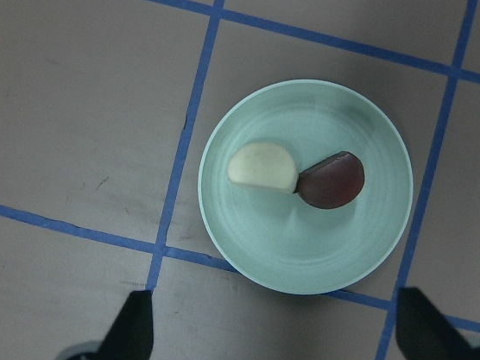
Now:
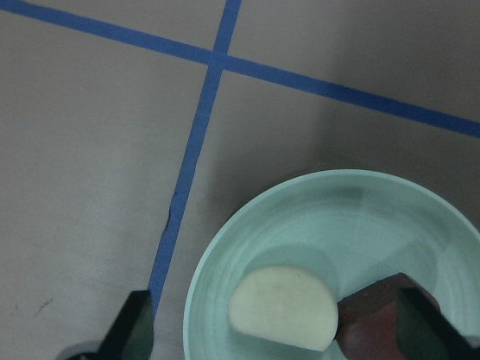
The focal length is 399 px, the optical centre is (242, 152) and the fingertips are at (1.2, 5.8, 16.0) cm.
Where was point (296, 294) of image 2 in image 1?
[270, 156]
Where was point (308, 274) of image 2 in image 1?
[278, 145]
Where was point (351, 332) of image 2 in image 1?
[307, 184]
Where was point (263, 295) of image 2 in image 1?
[249, 158]
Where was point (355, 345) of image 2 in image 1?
[310, 190]
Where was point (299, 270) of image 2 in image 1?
[272, 143]
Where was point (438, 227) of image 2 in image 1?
[366, 120]
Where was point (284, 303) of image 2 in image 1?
[262, 161]
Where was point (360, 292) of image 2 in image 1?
[314, 165]
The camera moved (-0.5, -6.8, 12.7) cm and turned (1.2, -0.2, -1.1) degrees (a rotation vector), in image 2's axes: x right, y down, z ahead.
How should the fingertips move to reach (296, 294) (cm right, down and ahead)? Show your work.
Match in image 1: (270, 156)
Lens distortion: small
Without the rotation = (270, 156) rotated by (-1.2, 0.2, 1.1) degrees = (271, 165)
Parallax in y = 165 - 294 = -129 px
Pixels from centre = 165 - 152 = 13 px
Depth = (focal length * move down - pixels from centre * move ahead) / parallax = (399 * (-6.8) - 13 * 12.7) / (-129) = (-2713.2 - 165.1) / (-129) = -2878.3 / (-129) = 22.3 cm
Right of the camera = (x - centre x) * depth / focal length = (296 - 242) * 22.3 / 399 = 3.0 cm
Down from the camera = (y - centre y) * depth / focal length = (294 - 152) * 22.3 / 399 = 7.9 cm
From the fingertips = (right, down, depth) - fingertips = (3.0, 7.9, 22.3) - (1.2, 5.8, 16.0) = (1.8, 2.1, 6.3) cm
If I closed now, would that point be between the fingertips? no
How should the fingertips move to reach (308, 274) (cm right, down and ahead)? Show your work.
Match in image 1: (278, 145)
Lens distortion: small
Without the rotation = (278, 145) rotated by (-1.2, 0.2, 1.1) degrees = (279, 154)
Parallax in y = 154 - 274 = -120 px
Pixels from centre = 154 - 152 = 2 px
Depth = (focal length * move down - pixels from centre * move ahead) / parallax = (399 * (-6.8) - 2 * 12.7) / (-120) = (-2713.2 - 25.4) / (-120) = -2738.6 / (-120) = 22.8 cm
Right of the camera = (x - centre x) * depth / focal length = (308 - 242) * 22.8 / 399 = 3.8 cm
Down from the camera = (y - centre y) * depth / focal length = (274 - 152) * 22.8 / 399 = 7.0 cm
From the fingertips = (right, down, depth) - fingertips = (3.8, 7.0, 22.8) - (1.2, 5.8, 16.0) = (2.6, 1.2, 6.8) cm
If I closed now, would that point be between the fingertips? no
